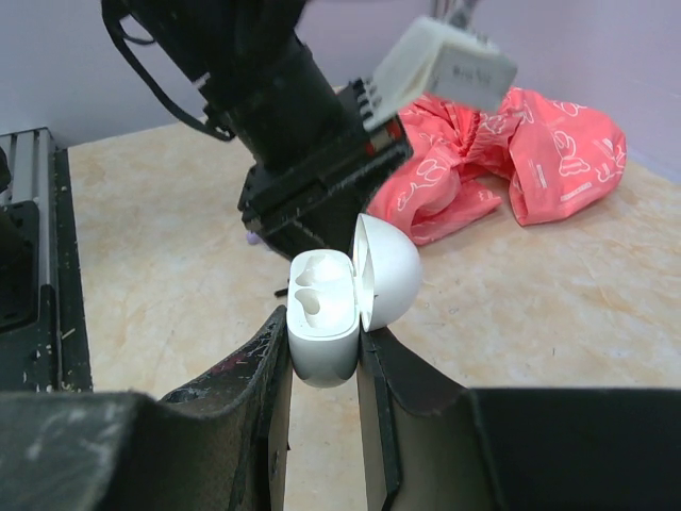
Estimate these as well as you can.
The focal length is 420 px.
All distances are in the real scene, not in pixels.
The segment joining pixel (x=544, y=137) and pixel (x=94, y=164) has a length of 59 cm.
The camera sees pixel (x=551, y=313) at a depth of 39 cm.
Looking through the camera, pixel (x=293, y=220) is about 24 cm away.
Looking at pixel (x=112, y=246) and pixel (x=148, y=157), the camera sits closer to pixel (x=112, y=246).
